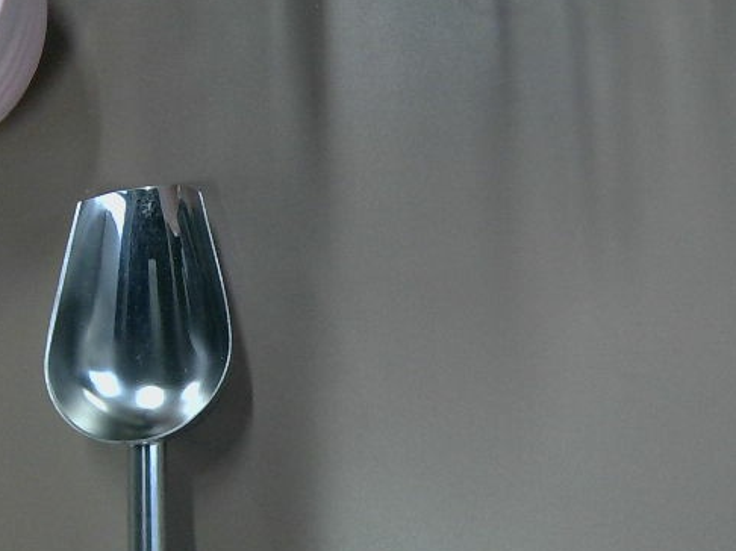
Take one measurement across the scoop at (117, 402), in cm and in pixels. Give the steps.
True size: about 7.5 cm
Edges: (48, 387), (193, 419)
Apparent size = sqrt((193 - 48)^2 + (419 - 387)^2) = 148 px
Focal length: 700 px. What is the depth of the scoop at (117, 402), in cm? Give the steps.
Distance = focal length * true size / apparent size = 700 * 7.5 / 148 = 35.5 cm
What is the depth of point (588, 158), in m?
0.405
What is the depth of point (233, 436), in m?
0.398
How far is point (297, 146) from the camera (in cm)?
40.7
